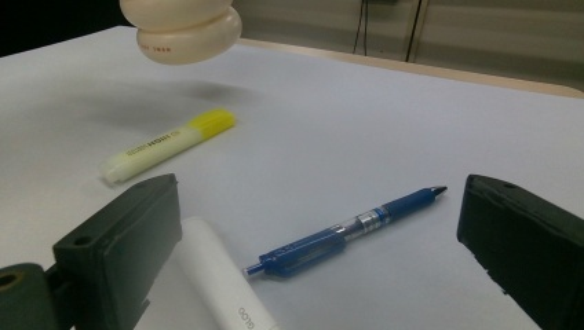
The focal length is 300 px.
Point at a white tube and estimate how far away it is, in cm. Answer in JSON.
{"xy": [211, 271], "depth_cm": 15.2}
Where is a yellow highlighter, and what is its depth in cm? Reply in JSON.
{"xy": [127, 164], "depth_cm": 22.6}
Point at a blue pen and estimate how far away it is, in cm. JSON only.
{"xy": [284, 261], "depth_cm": 16.2}
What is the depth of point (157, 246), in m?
0.08
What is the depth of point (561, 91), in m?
0.39
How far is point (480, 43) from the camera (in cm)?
127.3
